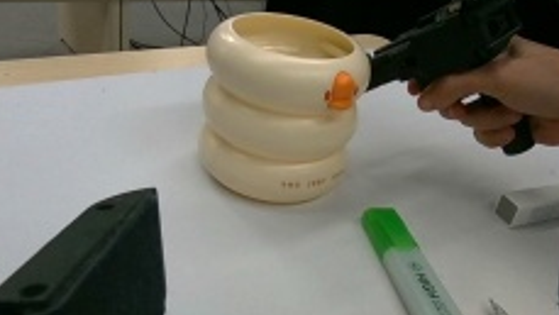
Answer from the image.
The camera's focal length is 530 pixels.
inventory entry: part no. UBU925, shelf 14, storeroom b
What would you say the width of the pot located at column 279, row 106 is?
9.6cm.

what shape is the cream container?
round, with stacked ring-like tiers

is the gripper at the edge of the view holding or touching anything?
it doesn't look like the gripper jaw in the lower left is holding anything.

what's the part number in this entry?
the part number is UBU925.

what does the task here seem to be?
handling items on a table

